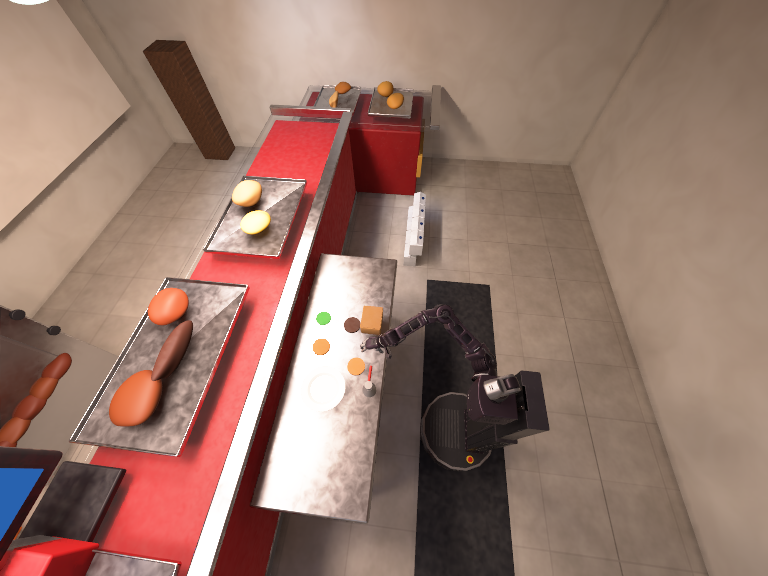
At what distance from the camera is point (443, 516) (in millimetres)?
2110

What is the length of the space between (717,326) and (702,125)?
4.971 ft

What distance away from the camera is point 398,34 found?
3.121 metres

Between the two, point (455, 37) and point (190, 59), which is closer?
point (455, 37)

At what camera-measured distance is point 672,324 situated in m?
2.366

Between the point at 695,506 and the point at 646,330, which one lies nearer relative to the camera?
the point at 695,506

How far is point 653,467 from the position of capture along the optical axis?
226.3cm

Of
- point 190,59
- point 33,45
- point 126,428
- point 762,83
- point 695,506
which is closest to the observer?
point 126,428

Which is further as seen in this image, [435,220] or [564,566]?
[435,220]

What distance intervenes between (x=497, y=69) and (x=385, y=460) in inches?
159.23

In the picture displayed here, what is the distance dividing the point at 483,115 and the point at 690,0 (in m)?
1.807

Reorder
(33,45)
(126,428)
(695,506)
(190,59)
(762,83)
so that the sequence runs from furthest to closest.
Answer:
1. (190,59)
2. (33,45)
3. (695,506)
4. (762,83)
5. (126,428)

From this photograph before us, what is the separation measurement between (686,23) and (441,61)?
206.1 centimetres

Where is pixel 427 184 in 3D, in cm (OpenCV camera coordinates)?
(57.7, -137.2, 397.1)

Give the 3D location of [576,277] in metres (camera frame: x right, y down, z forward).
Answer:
(2.038, -0.111, 3.171)

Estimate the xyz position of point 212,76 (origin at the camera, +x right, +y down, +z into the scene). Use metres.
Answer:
(-2.105, -2.597, 3.677)

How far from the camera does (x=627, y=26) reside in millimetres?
2872

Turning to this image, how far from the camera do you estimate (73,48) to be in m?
2.780

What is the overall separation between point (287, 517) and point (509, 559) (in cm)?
153.5

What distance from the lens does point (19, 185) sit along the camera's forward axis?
97.85 inches

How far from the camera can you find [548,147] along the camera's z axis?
12.993 ft

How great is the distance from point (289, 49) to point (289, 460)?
4.024 m

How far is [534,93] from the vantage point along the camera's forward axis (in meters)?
3.443
